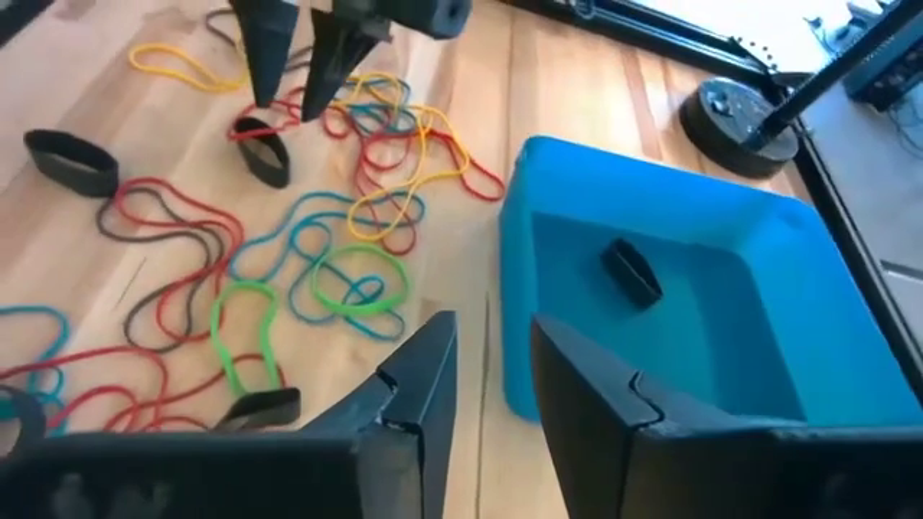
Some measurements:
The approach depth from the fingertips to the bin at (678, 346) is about 20.2 cm.
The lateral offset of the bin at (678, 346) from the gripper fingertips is 15.0 cm right.
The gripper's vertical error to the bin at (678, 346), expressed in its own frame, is 12.6 cm down.
